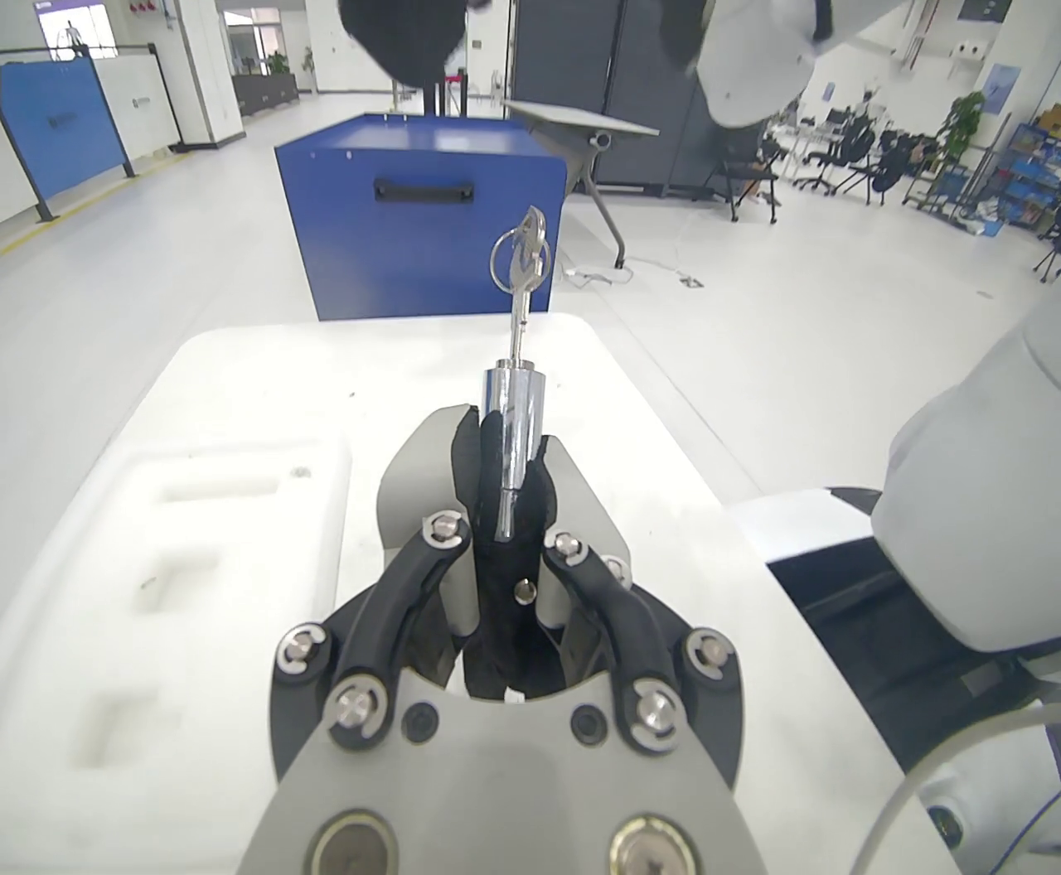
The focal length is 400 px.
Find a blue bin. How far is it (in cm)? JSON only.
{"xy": [399, 208], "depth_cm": 57.1}
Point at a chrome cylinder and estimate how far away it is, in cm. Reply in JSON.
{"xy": [514, 390], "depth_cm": 11.6}
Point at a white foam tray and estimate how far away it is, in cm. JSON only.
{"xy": [145, 624], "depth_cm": 24.0}
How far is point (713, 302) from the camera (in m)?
2.248
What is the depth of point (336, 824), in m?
0.048
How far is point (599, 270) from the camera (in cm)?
247.3
